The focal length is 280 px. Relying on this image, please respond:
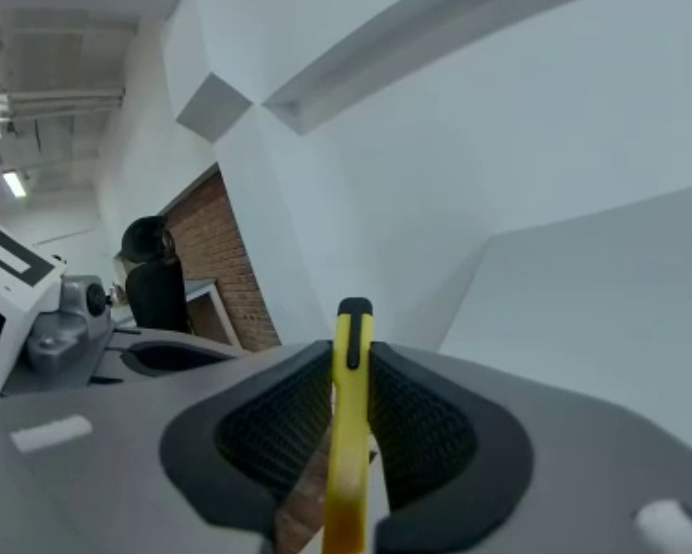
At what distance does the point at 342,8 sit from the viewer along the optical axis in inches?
22.70

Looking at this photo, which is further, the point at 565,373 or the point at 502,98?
the point at 502,98

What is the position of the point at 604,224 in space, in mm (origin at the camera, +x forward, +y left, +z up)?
(491, -594, 87)

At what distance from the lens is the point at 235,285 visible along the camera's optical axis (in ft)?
6.274

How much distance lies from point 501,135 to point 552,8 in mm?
386

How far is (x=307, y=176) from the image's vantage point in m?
1.060

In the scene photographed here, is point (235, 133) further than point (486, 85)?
Yes

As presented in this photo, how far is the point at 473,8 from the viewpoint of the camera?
495 mm

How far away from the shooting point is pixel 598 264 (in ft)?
1.276

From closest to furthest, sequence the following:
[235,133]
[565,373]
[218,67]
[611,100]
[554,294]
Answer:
[565,373]
[554,294]
[611,100]
[218,67]
[235,133]

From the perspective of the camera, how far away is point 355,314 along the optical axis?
5.17 inches

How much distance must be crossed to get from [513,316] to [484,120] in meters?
0.564

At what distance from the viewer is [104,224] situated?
4.292 metres

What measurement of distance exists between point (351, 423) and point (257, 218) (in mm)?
1136

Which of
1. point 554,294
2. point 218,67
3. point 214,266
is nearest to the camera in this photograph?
point 554,294

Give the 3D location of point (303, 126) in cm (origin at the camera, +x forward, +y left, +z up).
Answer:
(100.7, 18.0, 59.8)

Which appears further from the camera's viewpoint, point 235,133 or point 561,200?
point 235,133

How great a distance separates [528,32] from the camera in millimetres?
455

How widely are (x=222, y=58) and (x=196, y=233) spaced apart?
1.478 m

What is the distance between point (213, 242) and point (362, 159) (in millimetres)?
1403

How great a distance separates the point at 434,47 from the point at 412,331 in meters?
1.018

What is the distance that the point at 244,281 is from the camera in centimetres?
181.9

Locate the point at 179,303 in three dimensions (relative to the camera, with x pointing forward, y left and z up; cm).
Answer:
(117.5, 73.2, -14.4)
